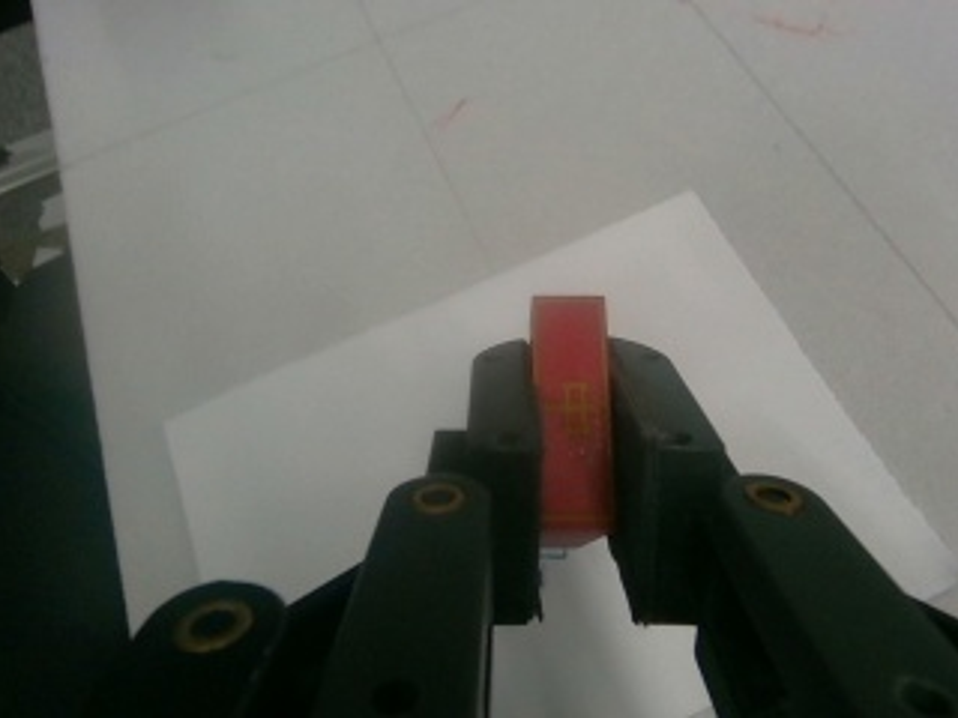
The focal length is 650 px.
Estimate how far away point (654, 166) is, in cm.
17.6
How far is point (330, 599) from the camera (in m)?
0.067
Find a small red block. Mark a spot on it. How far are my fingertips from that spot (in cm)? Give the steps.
Where the fingertips would meet: pixel (559, 396), depth ≈ 11.2 cm
Small red block: pixel (570, 417), depth ≈ 9.1 cm
Ahead = object depth − fingertip depth = 9.1 − 11.2 = -2.1 cm
Right of the fingertips ≈ 0.0 cm
Down from the fingertips ≈ 0.2 cm
Straight-line distance = √(ahead² + right² + down²) = √((-2.1)² + 0.0² + 0.2²) = 2.1 cm
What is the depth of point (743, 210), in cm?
16.8
